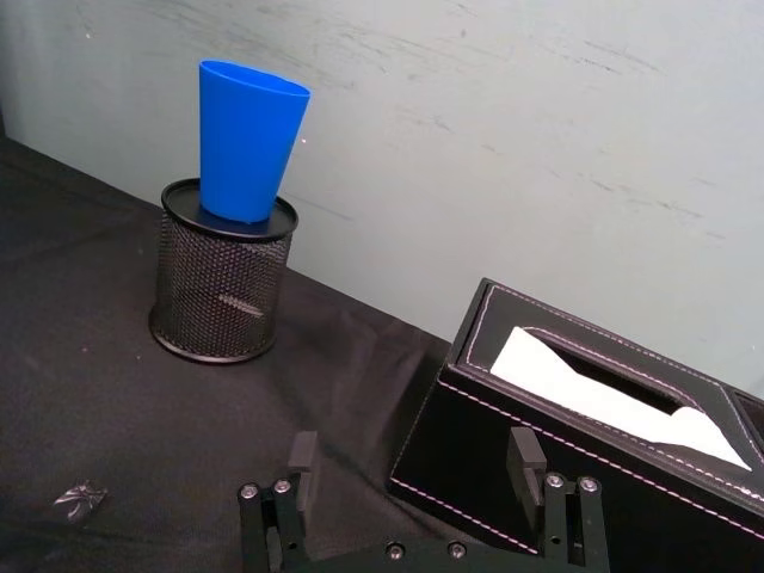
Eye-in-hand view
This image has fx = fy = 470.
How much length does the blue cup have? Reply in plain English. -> The span of the blue cup along its longest direction is 9.4cm.
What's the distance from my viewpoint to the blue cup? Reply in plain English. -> The z-distance from the camera to the blue cup is 24.6cm.
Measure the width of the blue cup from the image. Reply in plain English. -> The width across the blue cup works out to 5.0cm.
